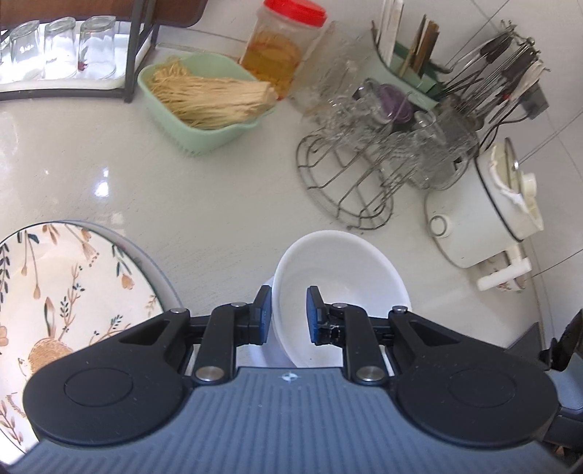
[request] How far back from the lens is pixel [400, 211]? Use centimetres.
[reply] 41.6 centimeters.
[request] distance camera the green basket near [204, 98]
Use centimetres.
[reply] 24.8 centimeters.
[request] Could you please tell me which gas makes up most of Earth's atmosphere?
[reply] Nitrogen gas
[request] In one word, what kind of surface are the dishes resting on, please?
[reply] Countertop
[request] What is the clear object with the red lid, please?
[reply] It is a jar.
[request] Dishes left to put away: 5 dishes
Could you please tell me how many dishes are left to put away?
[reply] There are 5 dishes left to put away.
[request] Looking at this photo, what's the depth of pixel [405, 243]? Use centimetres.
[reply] 38.5 centimeters.
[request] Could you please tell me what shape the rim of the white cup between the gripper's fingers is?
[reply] The rim of the white cup is round.
